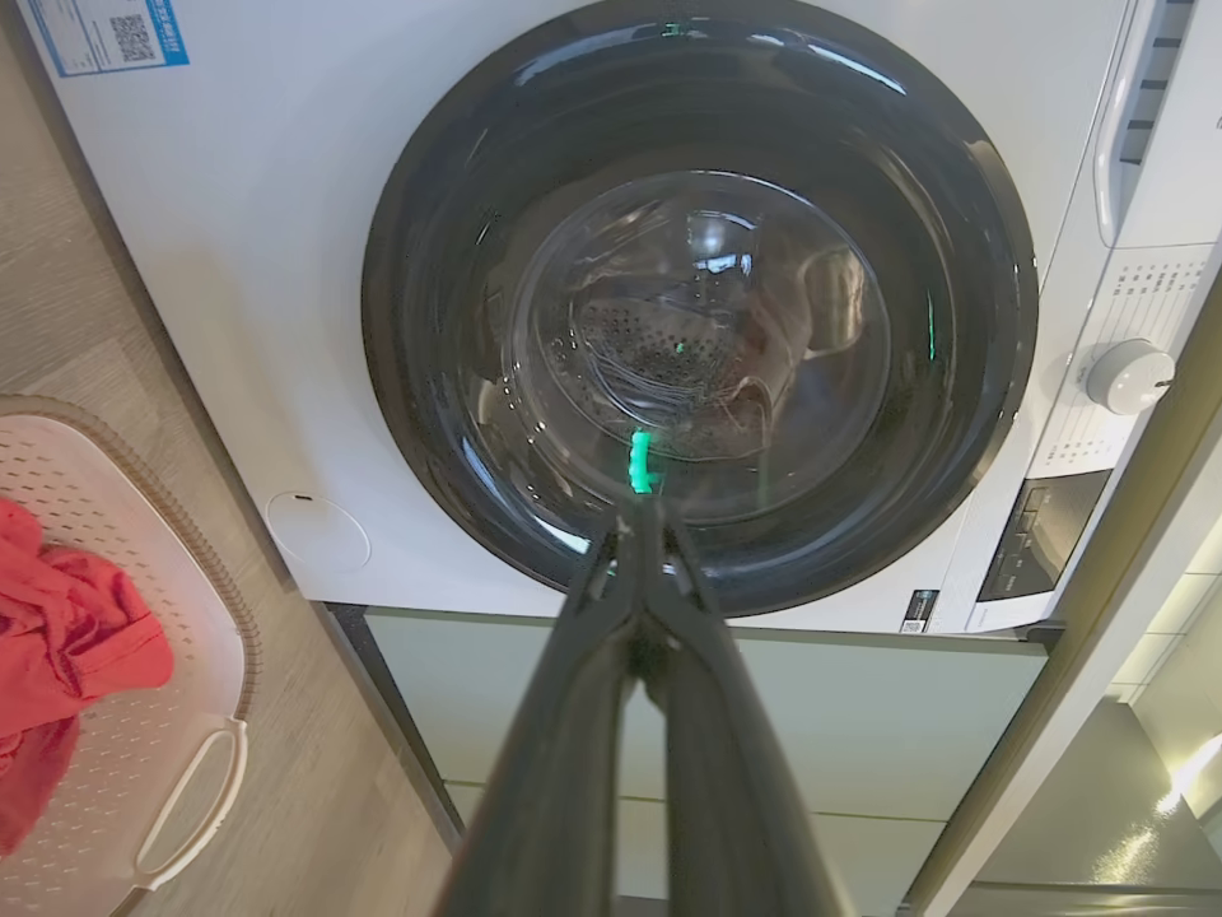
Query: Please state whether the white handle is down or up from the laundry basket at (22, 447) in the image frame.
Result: down
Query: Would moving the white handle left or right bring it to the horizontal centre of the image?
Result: right
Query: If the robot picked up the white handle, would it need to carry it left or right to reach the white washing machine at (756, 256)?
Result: right
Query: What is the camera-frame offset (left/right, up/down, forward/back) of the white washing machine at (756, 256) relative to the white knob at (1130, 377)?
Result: 0.253 m left, 0.086 m up, 0.020 m forward
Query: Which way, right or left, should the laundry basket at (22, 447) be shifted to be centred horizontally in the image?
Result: right
